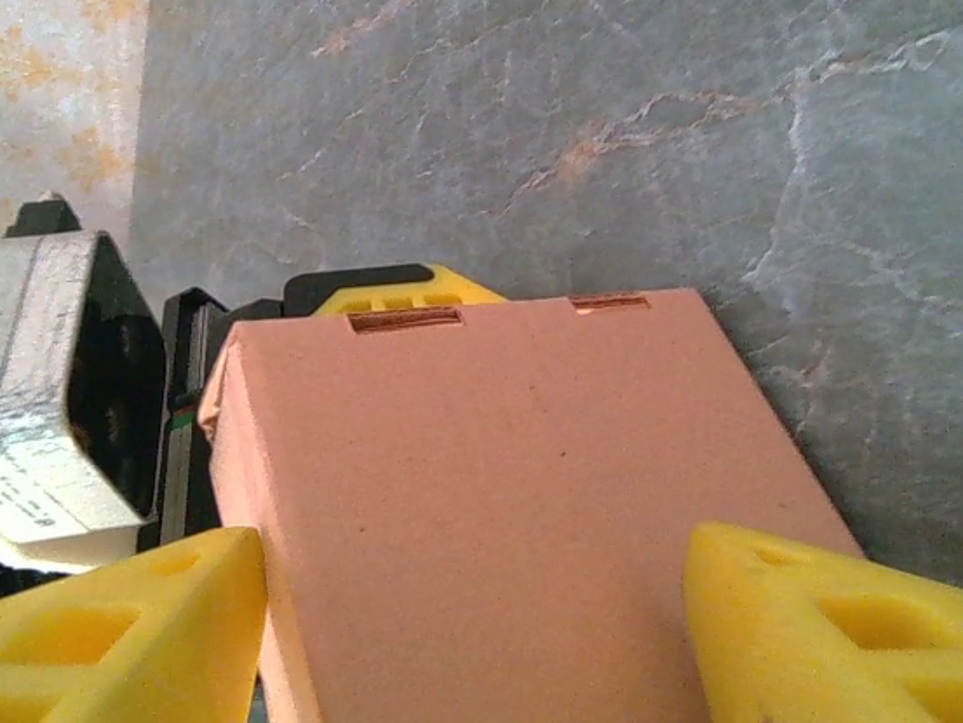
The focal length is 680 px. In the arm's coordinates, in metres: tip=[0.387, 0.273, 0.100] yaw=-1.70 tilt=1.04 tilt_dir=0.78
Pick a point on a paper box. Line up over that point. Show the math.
Paper box: pixel (500, 481)
Spot straight below the gripper: (592, 531)
Gap right in the image ≈ -0.006 m
Gap up in the image ≈ 0.008 m
Image right, in the arm's axes = (cos(yaw), sin(yaw)) = (cos(-1.70), sin(-1.70)) = (-0.129, -0.992)
Image up, in the arm's axes = (-sin(yaw), cos(yaw)) = (0.992, -0.129)
Move = gap right * image right + gap up * image up = -0.006 * (-0.129, -0.992) + 0.008 * (0.992, -0.129) = (0.009, 0.005) m
Target = tip + move = (0.387, 0.273) + (0.009, 0.005) = (0.396, 0.278) m
Length of the move = sqrt(0.009^2 + 0.005^2) = 0.010 m
Lined up to begin with (within 0.02 m)? 0.010 < 0.02, so yes
